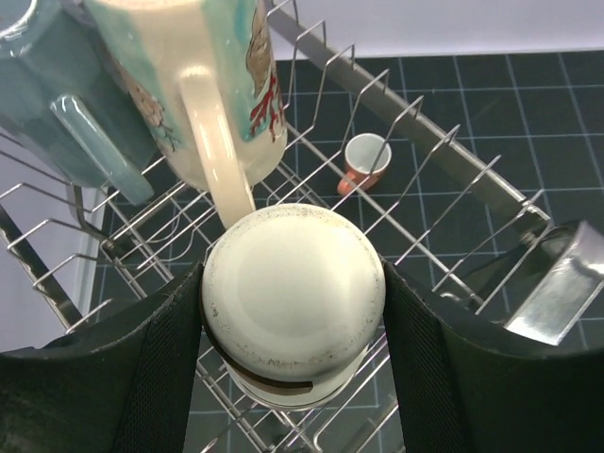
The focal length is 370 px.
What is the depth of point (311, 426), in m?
0.514
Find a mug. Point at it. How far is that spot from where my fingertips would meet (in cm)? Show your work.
Where the fingertips would meet: at (294, 274), depth ≈ 14.9 cm
Mug: at (195, 61), depth ≈ 16.0 cm
Ahead = object depth - fingertip depth = 16.0 - 14.9 = 1.1 cm
Right of the fingertips ≈ -4.3 cm
Down from the fingertips ≈ -9.1 cm
Total distance = √(ahead² + right² + down²) = √(1.1² + (-4.3)² + (-9.1)²) = 10.1 cm
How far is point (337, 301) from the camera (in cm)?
12.4
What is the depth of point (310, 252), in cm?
13.0
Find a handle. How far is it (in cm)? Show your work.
Location: (68, 108)
Edge pixels: (91, 158), (110, 141)
Apparent size = √((110 - 91)² + (158 - 141)²) = 25 px
Real size ≈ 1.4 cm
Distance = focal length × real size / apparent size = 370 × 1.4 / 25 = 20.7 cm
